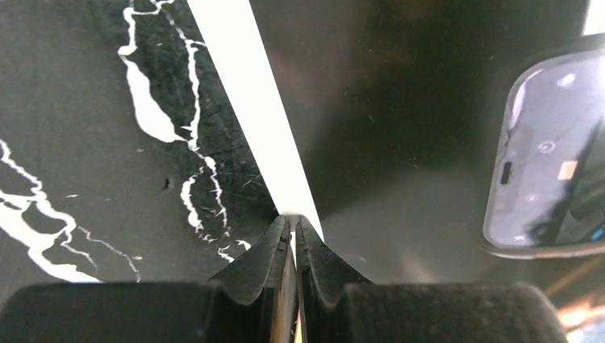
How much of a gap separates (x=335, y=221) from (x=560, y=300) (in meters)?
0.19

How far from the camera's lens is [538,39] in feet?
0.39

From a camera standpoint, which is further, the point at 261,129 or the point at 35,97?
the point at 261,129

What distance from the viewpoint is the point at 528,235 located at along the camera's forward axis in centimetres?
18.4

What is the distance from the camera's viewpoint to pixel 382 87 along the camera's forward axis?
11.7 cm

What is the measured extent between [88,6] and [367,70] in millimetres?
78

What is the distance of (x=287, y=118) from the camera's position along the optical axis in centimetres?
11.6

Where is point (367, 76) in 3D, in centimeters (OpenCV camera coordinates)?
(2.1, -3.1, 11.3)

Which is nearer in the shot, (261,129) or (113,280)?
(261,129)

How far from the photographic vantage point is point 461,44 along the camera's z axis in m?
0.11

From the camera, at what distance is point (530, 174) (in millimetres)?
157

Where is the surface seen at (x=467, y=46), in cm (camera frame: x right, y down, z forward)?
(5.4, -4.1, 11.4)

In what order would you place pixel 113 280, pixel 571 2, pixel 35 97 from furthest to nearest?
pixel 113 280 > pixel 571 2 > pixel 35 97

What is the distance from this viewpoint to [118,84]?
93mm

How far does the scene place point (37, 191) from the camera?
0.341 ft

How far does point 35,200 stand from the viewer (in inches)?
4.17

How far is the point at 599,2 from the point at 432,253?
0.400ft

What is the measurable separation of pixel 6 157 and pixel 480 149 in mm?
163

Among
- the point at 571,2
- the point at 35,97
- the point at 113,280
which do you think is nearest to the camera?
the point at 35,97

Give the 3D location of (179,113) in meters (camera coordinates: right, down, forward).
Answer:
(-0.037, -0.017, 0.103)

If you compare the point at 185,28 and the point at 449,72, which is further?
the point at 449,72

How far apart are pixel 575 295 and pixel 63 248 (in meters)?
0.29

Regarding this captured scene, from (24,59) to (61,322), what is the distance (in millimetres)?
80
